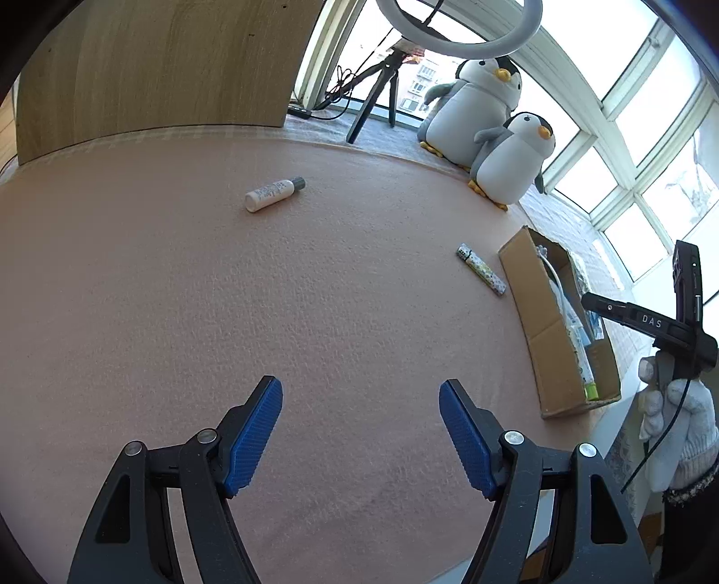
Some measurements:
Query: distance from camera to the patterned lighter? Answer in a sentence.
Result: That's 0.323 m.
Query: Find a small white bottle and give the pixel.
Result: (273, 193)
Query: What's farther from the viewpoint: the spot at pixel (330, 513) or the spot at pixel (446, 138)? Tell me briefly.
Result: the spot at pixel (446, 138)
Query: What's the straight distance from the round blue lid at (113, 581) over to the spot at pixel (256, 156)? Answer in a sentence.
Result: I can't answer that: there isn't a round blue lid in the photo.
